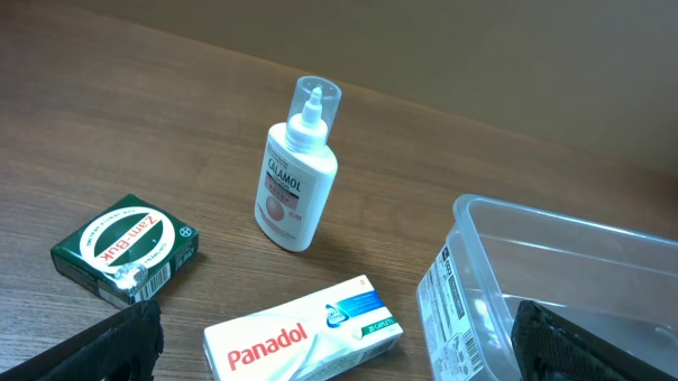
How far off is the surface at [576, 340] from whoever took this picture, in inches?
The camera is 2.8 inches from the surface at [576, 340].
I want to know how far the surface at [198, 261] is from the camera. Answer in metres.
I'd say 0.274 metres.
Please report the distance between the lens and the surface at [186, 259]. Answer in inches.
Estimated at 10.4 inches.
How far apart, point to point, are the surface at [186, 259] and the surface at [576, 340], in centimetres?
They're about 24.8 centimetres apart.
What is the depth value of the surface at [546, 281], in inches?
11.7 inches or so.
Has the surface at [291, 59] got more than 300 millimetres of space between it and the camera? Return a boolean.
True
